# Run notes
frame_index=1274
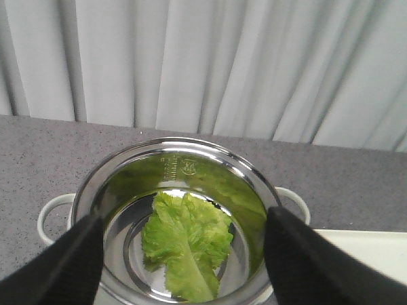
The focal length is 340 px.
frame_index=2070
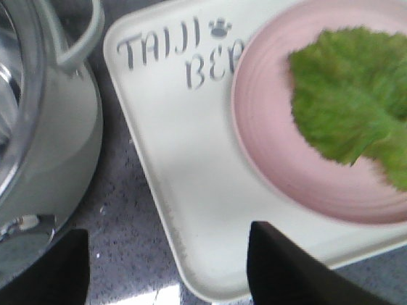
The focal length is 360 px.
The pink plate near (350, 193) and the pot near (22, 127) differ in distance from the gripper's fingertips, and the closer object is the pot.
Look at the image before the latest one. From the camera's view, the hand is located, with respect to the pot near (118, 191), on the right.
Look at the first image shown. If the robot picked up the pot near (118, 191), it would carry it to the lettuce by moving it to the right in the frame.
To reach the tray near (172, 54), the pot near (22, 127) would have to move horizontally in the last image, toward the right.
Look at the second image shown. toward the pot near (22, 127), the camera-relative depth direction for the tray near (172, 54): closer
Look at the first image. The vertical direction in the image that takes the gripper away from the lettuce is up.
